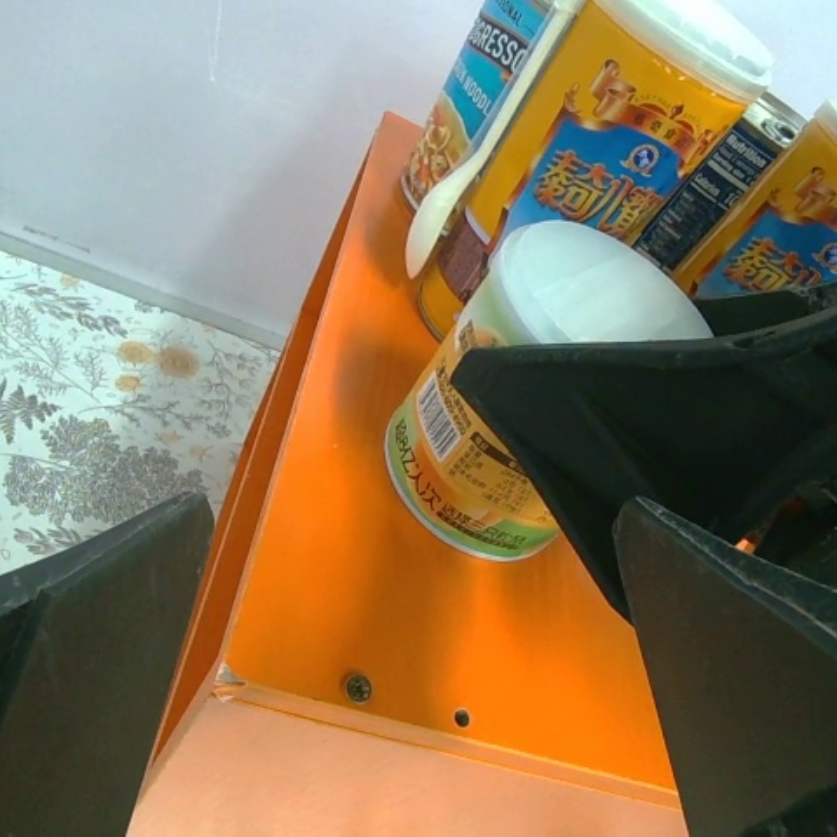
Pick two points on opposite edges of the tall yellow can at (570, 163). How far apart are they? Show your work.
Physical size ≈ 5.8 cm
Edges: (516, 115), (640, 225)
Size in pixels = √((640 - 516)² + (225 - 115)²) = 166 px
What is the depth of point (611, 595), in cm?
15.5
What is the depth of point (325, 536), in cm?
20.7
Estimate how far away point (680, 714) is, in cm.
11.1
